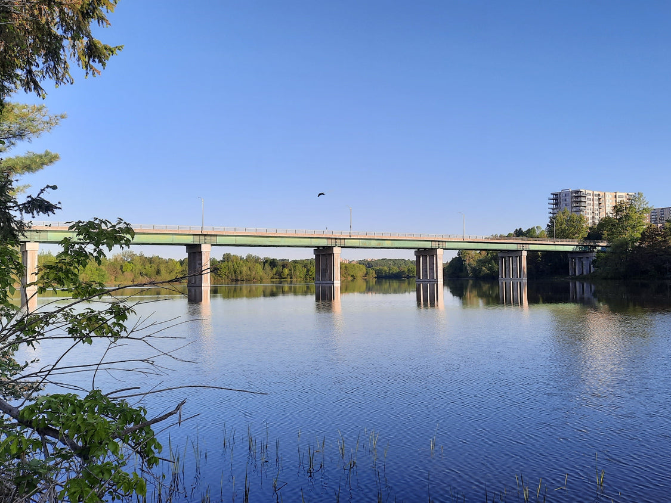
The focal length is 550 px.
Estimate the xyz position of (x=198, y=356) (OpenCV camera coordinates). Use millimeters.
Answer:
(-7049, 5443, 29242)

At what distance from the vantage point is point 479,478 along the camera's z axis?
12243 millimetres

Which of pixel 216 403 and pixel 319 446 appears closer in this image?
pixel 319 446

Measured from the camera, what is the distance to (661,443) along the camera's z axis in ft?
45.4

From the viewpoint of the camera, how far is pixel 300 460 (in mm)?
13961

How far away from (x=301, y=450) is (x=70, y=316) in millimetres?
8294

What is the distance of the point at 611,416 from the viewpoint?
644 inches

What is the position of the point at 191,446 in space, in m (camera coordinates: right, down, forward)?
(-3.87, 5.26, 15.22)

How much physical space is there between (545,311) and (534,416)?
39.5m

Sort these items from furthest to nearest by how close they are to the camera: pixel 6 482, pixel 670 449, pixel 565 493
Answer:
pixel 670 449
pixel 565 493
pixel 6 482

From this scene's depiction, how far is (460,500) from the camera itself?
11.3m

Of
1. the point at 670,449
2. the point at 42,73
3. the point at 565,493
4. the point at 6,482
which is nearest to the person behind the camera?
the point at 6,482

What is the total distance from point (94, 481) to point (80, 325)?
2.81 m

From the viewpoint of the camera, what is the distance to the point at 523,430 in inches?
603

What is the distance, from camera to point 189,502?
11761 mm

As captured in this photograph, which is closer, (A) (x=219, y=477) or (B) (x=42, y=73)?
(A) (x=219, y=477)

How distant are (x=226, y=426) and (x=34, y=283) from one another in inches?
390

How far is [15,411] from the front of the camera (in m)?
6.45

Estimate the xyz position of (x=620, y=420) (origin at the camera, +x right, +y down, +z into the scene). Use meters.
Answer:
(8.46, 5.02, 15.87)

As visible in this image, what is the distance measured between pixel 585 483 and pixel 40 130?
946 inches

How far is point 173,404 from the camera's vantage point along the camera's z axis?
19356 millimetres

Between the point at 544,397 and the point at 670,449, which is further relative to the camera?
the point at 544,397

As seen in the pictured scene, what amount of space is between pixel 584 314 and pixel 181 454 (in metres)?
42.8
